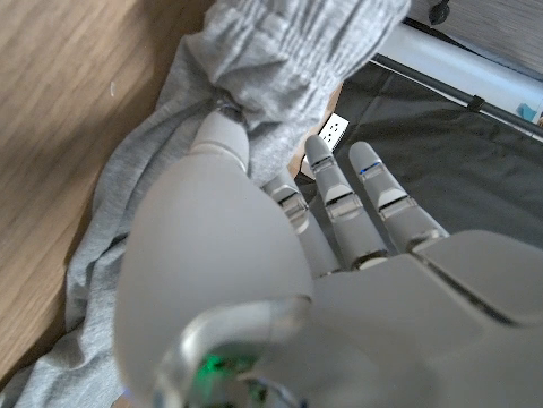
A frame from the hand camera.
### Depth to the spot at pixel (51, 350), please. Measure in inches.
Around 6.1 inches

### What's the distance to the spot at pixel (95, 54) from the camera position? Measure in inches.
Around 3.9 inches

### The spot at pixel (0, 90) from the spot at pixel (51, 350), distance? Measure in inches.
Around 6.2 inches

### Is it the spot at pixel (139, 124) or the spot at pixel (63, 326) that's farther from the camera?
The spot at pixel (63, 326)

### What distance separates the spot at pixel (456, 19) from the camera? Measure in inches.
Around 49.9 inches

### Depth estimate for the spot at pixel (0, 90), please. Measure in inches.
Around 3.0 inches

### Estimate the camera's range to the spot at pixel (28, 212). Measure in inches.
Around 4.1 inches

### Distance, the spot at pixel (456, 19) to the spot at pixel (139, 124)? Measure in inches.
Around 64.5 inches

